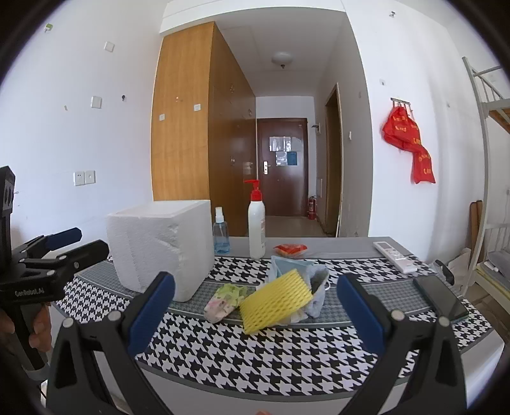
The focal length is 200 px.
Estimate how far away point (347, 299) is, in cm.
8.9
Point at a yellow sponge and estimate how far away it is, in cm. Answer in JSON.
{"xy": [286, 294], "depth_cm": 26.5}
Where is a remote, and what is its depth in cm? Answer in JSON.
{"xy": [402, 262], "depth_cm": 36.9}
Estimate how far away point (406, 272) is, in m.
0.339
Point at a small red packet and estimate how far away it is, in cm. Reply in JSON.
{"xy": [286, 250], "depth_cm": 50.4}
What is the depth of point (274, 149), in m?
3.783
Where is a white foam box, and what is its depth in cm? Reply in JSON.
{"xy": [167, 235], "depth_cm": 28.5}
